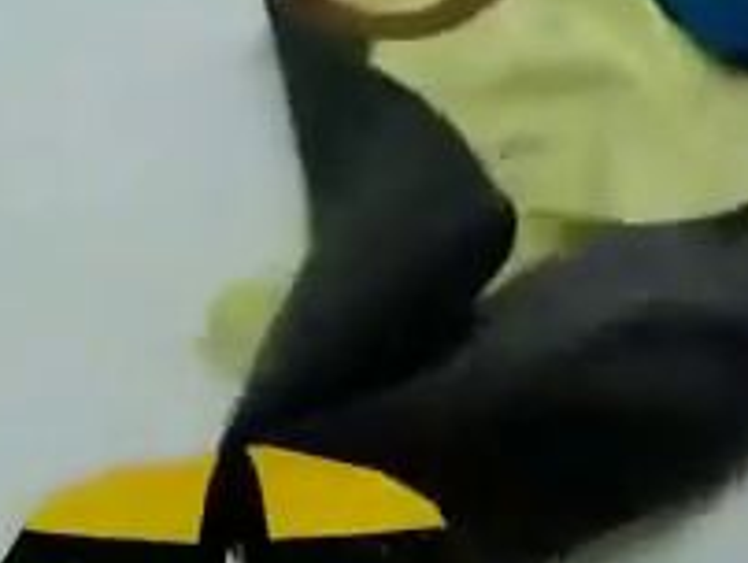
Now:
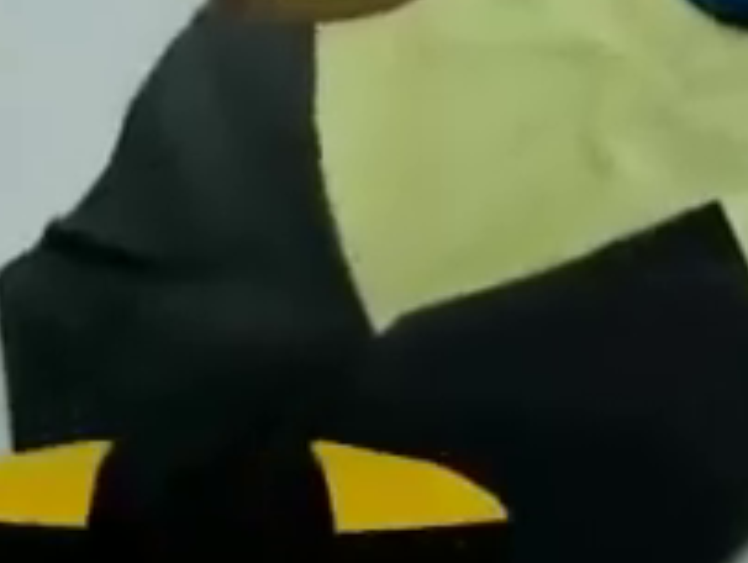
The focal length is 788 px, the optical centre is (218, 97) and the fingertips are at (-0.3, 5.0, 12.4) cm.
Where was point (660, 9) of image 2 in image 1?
[683, 55]
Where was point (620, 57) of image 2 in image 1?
[649, 98]
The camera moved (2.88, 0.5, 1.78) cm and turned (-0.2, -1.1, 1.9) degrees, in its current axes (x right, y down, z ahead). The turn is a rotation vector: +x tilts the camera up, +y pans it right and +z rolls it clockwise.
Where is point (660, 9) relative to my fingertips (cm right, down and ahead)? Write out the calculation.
Match in image 1: (683, 55)
Lens distortion: too large to triangulate
Depth ~ 28.3 cm
Right of the camera ~ 18.0 cm
Down from the camera ~ -3.6 cm
Offset = (right, down, depth) - fingertips = (18.0, -3.6, 28.3) - (-0.3, 5.0, 12.4) = (18.3, -8.6, 15.9) cm
Is that point where the fingertips would close? no
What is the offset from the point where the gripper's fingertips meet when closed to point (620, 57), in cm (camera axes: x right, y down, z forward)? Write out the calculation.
Match in image 1: (649, 98)
Lens distortion: too large to triangulate
Depth ~ 26.4 cm
Right of the camera ~ 14.8 cm
Down from the camera ~ -1.5 cm
Offset = (right, down, depth) - fingertips = (14.8, -1.5, 26.4) - (-0.3, 5.0, 12.4) = (15.1, -6.5, 14.0) cm
Is that point where the fingertips would close? no
